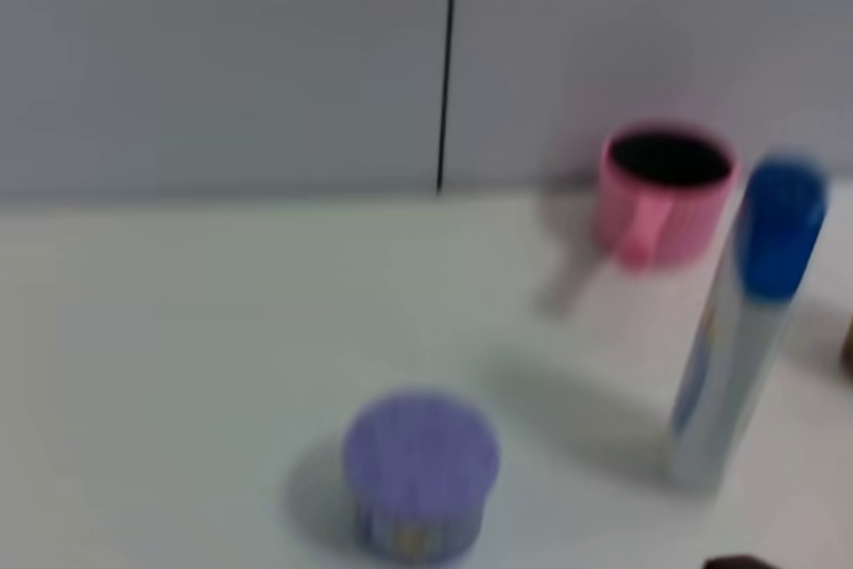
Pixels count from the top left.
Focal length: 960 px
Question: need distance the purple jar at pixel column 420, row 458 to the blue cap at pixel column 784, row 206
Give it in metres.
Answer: I get 0.196 m.

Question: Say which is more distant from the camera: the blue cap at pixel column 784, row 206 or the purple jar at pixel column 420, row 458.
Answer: My answer is the purple jar.

